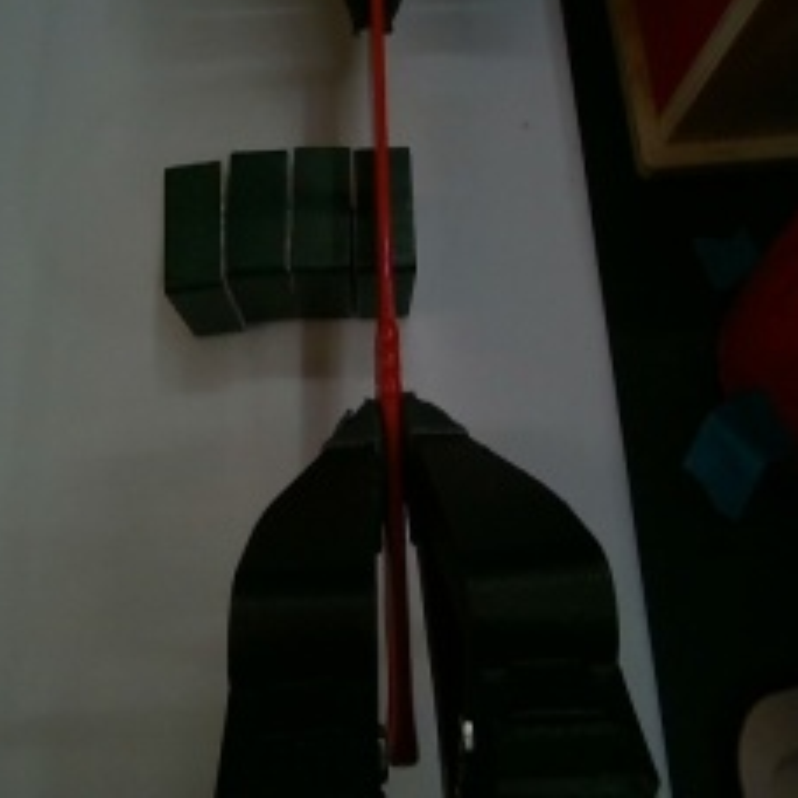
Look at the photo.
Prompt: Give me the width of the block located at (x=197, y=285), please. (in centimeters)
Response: about 2 centimeters

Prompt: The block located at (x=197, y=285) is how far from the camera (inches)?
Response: about 7 inches

